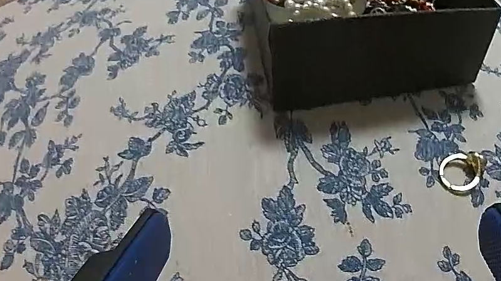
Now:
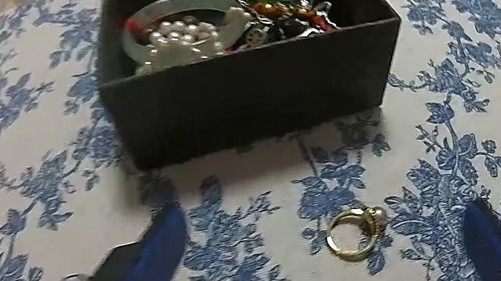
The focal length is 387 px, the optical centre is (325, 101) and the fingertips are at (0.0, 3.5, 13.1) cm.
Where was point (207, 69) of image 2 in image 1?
[351, 26]
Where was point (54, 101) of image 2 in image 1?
[176, 50]
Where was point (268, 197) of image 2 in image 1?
[390, 140]
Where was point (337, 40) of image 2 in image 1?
[456, 19]
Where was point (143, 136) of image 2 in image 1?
[291, 77]
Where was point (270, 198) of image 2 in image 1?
[391, 142]
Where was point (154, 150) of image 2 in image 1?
[294, 93]
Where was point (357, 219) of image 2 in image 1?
[462, 163]
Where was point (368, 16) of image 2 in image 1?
[473, 5]
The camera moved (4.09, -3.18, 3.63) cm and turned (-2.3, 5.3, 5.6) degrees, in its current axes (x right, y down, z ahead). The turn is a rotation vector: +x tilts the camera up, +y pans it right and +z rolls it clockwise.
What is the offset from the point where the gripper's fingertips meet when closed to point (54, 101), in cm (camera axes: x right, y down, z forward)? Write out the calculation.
In image 1: (176, 50)
Lens distortion: too large to triangulate
Depth by eye ≈ 19.0 cm
Right of the camera ≈ -16.3 cm
Down from the camera ≈ 0.0 cm
From the fingertips = (right, down, depth) − fingertips = (-16.3, 0.0, 19.0) − (0.0, 3.5, 13.1) = (-16.3, -3.5, 5.9) cm
Would closing now pinch that exact spot? no
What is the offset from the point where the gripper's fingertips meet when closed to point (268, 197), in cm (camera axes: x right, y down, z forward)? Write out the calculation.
In image 1: (390, 140)
Lens distortion: small
With the camera's turn undone = (390, 140) rotated by (2.3, -5.3, -5.6) degrees = (356, 119)
Parallax in x = 356 − 268 = 88 px
Pixels from centre = 356 − 325 = 31 px
Depth = (focal length × move right − pixels from centre × move ahead) ÷ parallax = (387 × 4.09 − 31 × 3.63) ÷ 88 = (1582.83 − 112.53) ÷ 88 = 1470.3 ÷ 88 = 16.7 cm
Right of the camera ≈ -2.5 cm
Down from the camera ≈ 4.3 cm
From the fingertips = (right, down, depth) − fingertips = (-2.5, 4.3, 16.7) − (0.0, 3.5, 13.1) = (-2.5, 0.8, 3.6) cm
Would closing now pinch that exact spot? no
